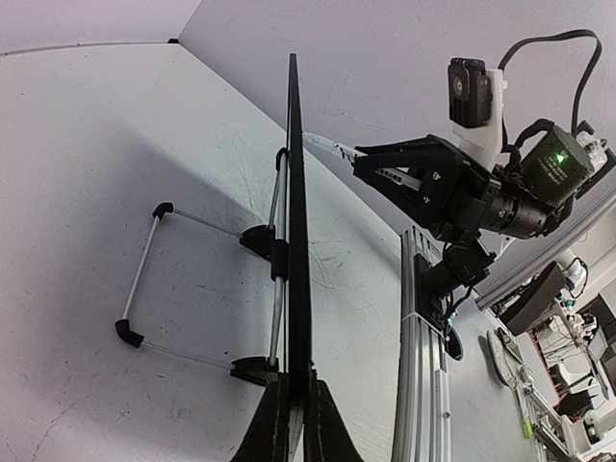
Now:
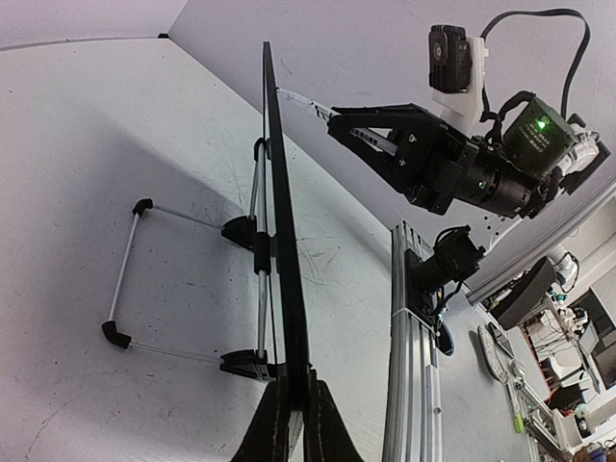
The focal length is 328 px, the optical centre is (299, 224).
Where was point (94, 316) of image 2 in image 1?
[105, 316]
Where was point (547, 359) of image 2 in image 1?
[555, 365]
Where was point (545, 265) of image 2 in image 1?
[554, 270]
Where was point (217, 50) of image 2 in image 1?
[226, 55]
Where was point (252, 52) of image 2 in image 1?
[263, 58]
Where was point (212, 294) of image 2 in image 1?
[223, 296]
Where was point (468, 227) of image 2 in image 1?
[478, 233]
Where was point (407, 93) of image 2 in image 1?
[418, 99]
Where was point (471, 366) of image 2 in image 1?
[480, 371]
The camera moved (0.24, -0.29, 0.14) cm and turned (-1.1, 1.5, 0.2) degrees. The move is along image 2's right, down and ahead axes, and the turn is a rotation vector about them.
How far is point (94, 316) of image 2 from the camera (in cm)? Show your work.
Same point in image 1: (105, 316)
Lens distortion: too large to triangulate
Depth by eye ≈ 21.4 cm
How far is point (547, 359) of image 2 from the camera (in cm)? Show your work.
Same point in image 1: (555, 365)
Lens distortion: too large to triangulate
Depth by eye ≈ 254.6 cm
